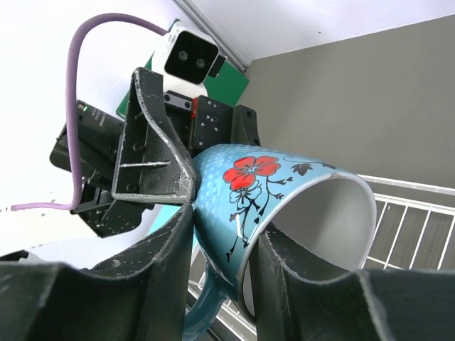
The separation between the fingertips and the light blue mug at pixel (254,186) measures 3.6 centimeters.
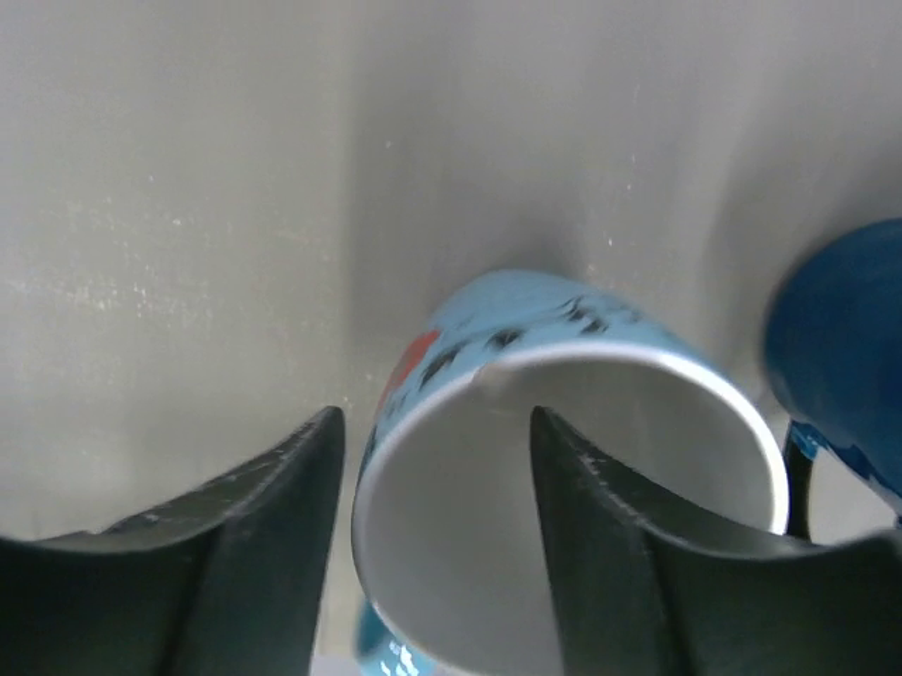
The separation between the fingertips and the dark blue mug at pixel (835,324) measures 12.3 centimeters.
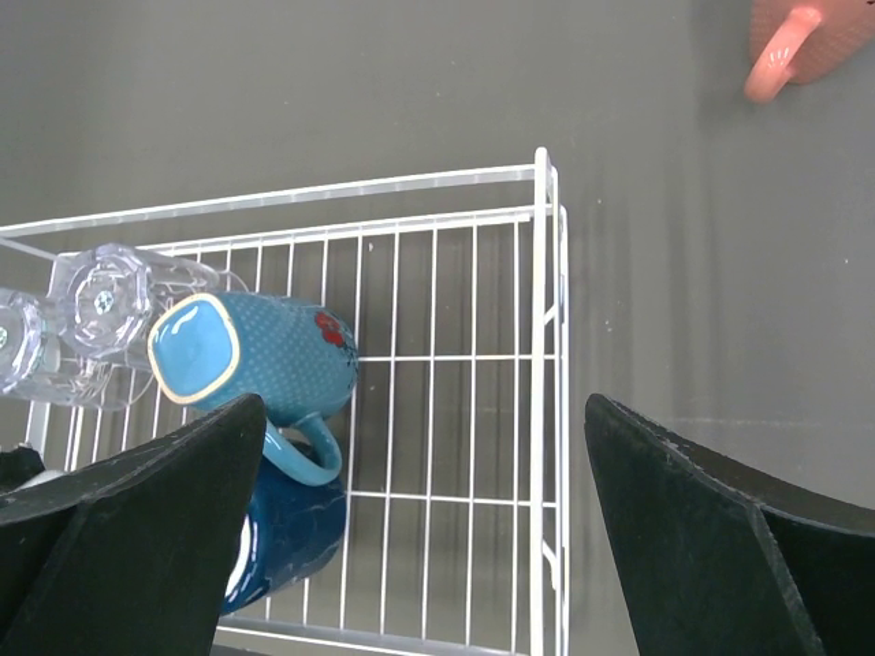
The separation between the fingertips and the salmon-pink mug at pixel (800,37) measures 27.7 centimeters.
